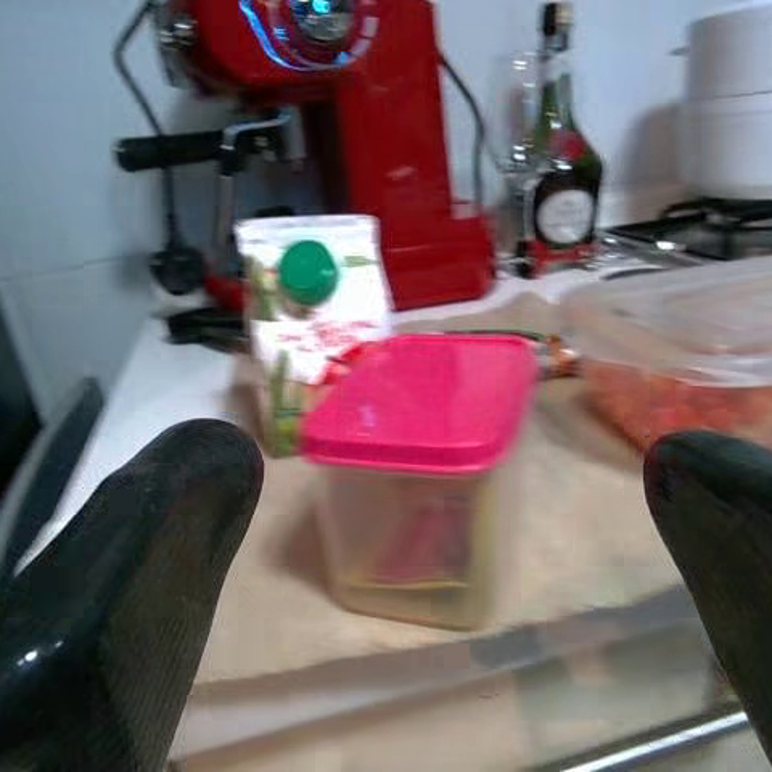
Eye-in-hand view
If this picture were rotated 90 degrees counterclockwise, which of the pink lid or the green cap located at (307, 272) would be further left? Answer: the green cap
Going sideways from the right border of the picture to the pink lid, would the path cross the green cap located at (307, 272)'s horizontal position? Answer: no
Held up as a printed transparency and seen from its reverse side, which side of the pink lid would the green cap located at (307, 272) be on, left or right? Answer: right
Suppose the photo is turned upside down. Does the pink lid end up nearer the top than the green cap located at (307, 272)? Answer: yes
